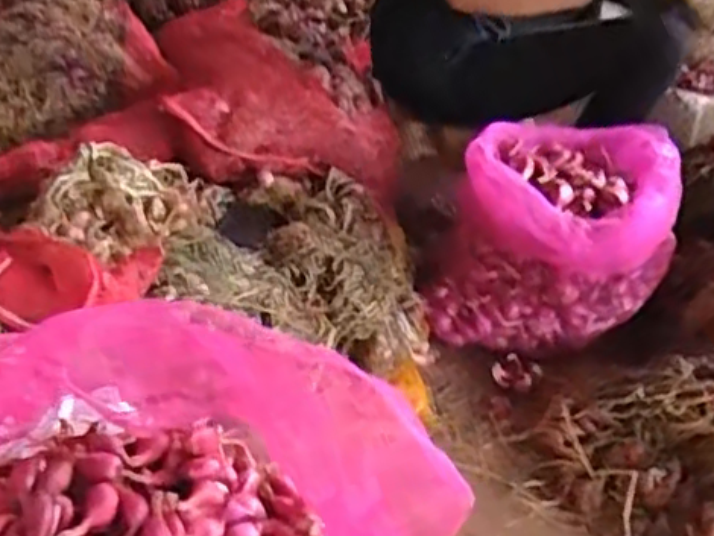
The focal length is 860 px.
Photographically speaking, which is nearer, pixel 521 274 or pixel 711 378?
pixel 711 378

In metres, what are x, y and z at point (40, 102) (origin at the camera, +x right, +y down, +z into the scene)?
(-0.534, -0.279, 1.434)

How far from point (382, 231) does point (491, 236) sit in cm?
18.5

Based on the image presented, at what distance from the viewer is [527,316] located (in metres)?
1.348

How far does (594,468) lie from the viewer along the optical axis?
3.861 ft

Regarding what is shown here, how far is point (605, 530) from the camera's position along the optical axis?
112.1 centimetres

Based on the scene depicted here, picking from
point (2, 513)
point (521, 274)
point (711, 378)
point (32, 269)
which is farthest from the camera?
point (521, 274)

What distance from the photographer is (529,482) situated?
1180mm

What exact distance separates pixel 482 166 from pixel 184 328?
769mm

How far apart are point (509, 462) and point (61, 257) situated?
2.150 ft

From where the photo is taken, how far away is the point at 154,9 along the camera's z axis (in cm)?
190.8

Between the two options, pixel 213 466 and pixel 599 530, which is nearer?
pixel 213 466

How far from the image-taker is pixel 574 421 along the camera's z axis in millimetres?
1220

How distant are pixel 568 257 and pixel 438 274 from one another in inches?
12.16

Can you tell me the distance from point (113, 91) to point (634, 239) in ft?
2.806

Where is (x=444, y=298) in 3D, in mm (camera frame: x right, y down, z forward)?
(138, 48, 1373)

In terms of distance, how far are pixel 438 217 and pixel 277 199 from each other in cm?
45.4

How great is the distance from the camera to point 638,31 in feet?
5.271

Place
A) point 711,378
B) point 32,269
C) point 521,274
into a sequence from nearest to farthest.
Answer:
1. point 32,269
2. point 711,378
3. point 521,274

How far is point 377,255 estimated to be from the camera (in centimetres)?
137.3

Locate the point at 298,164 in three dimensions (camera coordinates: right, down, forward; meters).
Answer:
(-0.097, -0.171, 1.424)

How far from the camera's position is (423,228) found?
1.745m

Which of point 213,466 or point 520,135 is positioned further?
point 520,135
